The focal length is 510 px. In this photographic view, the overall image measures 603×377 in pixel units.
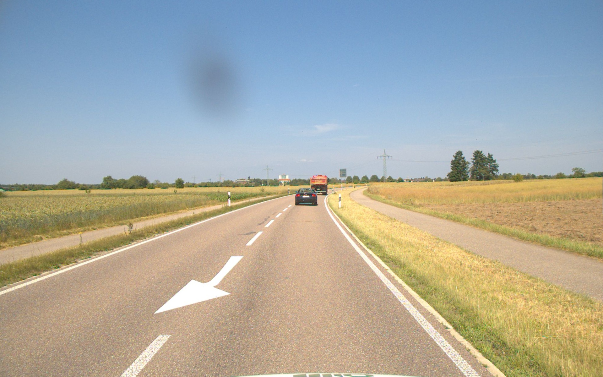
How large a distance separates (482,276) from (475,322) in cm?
365

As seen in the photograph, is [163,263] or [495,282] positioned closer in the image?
[495,282]

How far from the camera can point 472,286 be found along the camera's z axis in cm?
743

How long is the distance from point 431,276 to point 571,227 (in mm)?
16297

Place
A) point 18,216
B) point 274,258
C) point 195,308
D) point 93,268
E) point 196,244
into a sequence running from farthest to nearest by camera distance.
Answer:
point 18,216
point 196,244
point 274,258
point 93,268
point 195,308

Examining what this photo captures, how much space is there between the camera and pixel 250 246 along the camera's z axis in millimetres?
12677

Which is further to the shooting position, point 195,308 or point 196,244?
point 196,244

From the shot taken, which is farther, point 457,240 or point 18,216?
point 18,216

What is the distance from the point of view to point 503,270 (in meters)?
10.2

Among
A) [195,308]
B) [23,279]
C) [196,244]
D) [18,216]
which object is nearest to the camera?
[195,308]

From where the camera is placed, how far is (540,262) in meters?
12.3

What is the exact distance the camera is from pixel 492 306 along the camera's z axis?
252 inches

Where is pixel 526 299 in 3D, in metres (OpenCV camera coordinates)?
(3.02, 1.49, 6.97)

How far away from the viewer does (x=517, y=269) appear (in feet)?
34.9

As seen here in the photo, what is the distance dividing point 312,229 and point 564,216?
56.0 feet

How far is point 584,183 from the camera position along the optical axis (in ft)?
199

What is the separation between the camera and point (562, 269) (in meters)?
11.2

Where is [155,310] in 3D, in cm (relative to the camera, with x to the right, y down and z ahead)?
(-184, 145, 617)

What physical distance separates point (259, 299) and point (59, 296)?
110 inches

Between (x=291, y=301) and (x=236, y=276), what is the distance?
2037mm

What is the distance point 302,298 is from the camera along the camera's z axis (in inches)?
273

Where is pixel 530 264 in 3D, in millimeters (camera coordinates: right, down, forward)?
(5294, 1767, 11986)

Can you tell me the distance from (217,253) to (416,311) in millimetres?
6211
